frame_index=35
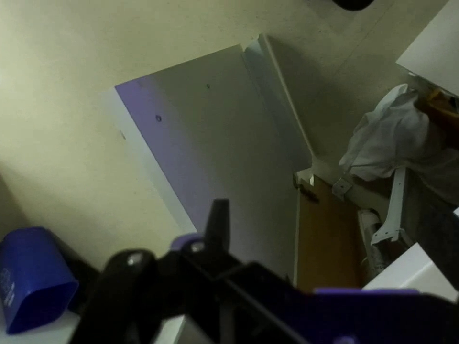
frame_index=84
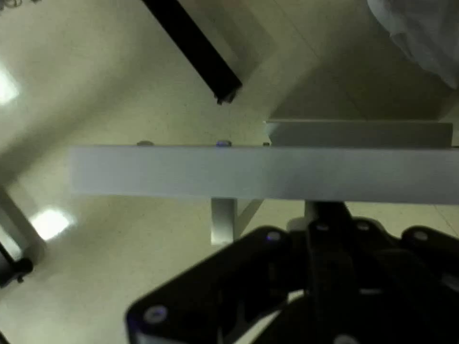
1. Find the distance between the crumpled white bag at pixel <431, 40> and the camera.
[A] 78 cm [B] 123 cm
A
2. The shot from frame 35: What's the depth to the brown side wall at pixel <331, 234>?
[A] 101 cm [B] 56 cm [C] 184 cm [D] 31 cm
A
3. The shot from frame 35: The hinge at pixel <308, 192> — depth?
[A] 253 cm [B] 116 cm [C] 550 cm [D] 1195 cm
B
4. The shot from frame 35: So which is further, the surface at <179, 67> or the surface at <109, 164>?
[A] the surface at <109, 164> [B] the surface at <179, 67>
A
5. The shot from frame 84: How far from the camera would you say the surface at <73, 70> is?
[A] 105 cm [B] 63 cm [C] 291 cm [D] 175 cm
A
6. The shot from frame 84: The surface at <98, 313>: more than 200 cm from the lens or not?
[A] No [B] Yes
A
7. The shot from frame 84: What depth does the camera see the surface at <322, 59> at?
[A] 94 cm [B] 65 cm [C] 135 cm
A
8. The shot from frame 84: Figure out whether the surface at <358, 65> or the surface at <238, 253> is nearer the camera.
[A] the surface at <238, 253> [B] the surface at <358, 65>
A
